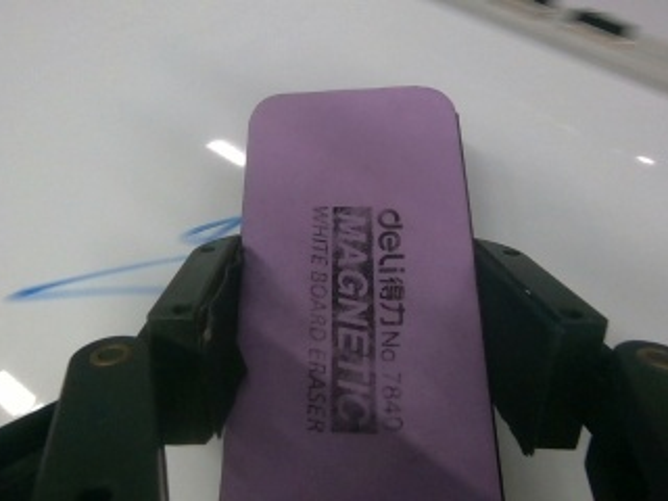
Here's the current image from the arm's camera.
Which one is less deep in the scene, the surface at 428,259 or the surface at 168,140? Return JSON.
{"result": "surface at 428,259"}
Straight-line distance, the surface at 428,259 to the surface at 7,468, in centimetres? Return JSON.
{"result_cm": 7.2}
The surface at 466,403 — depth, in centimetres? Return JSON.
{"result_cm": 7.7}
